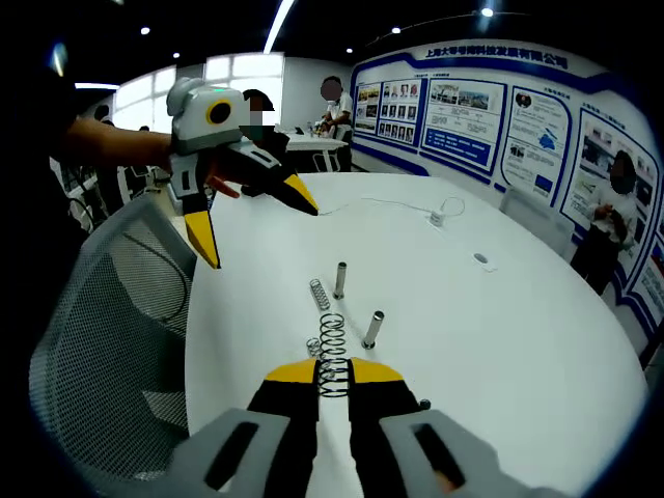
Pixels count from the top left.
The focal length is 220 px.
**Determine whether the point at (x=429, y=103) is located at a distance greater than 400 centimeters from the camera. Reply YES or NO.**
NO

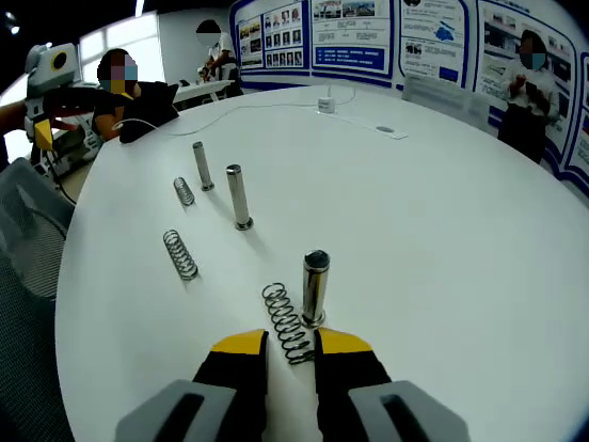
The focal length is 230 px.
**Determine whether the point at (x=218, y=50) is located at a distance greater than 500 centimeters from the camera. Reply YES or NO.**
NO

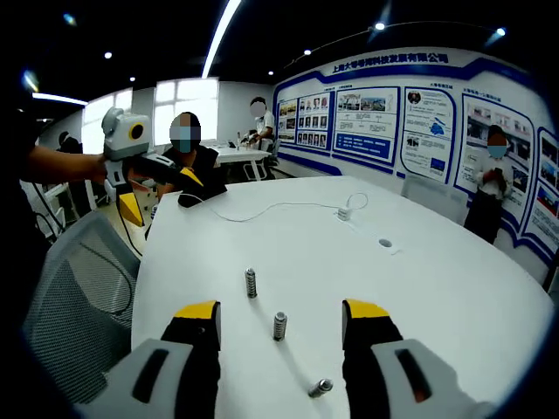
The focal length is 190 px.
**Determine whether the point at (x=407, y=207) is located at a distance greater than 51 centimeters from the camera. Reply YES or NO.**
YES

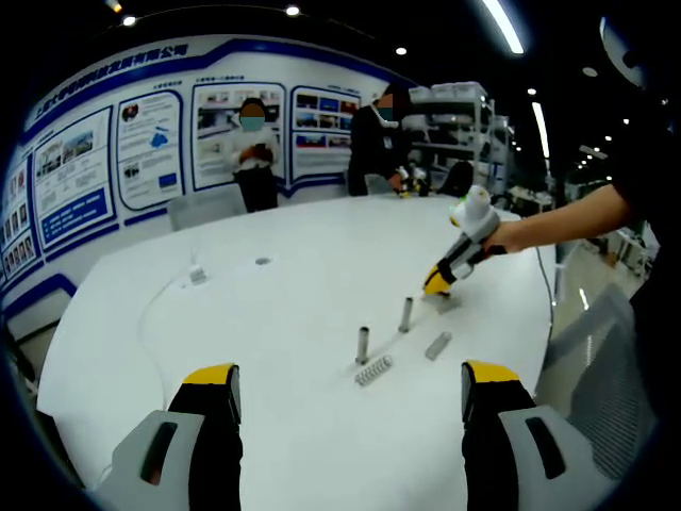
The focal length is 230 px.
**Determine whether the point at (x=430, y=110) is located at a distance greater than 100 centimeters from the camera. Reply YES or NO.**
YES

